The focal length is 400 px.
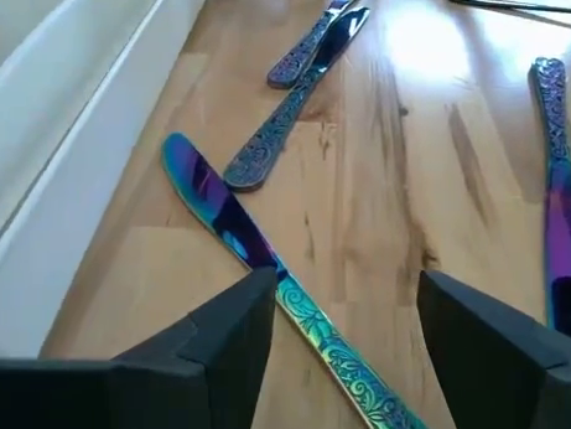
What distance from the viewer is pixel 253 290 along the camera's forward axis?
0.290 ft

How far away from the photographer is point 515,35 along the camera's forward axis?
0.286 m

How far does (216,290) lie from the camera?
0.500 feet

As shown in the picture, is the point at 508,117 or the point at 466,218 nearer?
the point at 466,218

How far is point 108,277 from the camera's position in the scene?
0.160 meters

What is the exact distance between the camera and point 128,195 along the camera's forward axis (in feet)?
0.628

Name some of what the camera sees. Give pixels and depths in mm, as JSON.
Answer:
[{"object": "knife", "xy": [247, 246], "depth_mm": 164}]

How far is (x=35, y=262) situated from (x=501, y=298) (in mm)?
156

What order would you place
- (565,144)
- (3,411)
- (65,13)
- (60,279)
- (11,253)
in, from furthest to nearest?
(65,13) → (565,144) → (60,279) → (11,253) → (3,411)

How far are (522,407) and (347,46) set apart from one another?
26.8cm

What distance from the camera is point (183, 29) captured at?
28.9 centimetres

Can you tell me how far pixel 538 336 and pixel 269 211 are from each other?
126mm

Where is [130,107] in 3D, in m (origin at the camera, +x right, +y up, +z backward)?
(-0.073, 0.051, -0.195)

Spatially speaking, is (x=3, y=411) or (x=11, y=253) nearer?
(x=3, y=411)

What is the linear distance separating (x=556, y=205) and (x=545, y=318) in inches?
2.35

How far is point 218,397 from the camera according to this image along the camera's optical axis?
63 mm

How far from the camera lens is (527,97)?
0.756ft

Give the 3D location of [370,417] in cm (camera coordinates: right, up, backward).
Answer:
(2.5, -6.0, -11.6)
